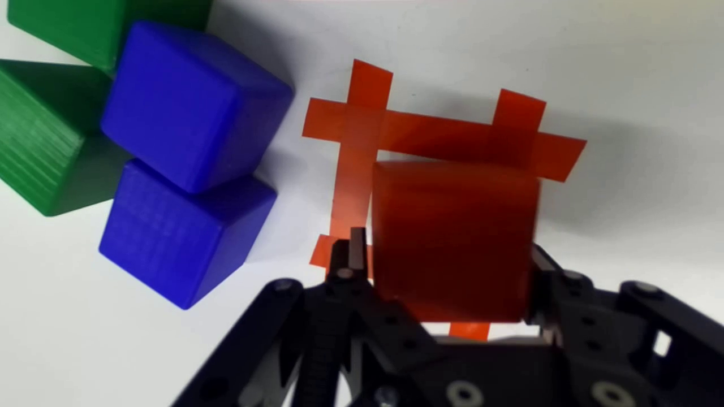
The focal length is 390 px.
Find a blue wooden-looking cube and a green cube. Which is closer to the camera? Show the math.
Blue wooden-looking cube: pixel (197, 106), depth ≈ 13.9 cm
Green cube: pixel (61, 160), depth ≈ 16.2 cm
Compare the depths: 13.9 < 16.2
Closer: blue wooden-looking cube
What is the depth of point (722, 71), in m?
0.139
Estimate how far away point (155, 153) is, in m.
0.149
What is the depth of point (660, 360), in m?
0.105
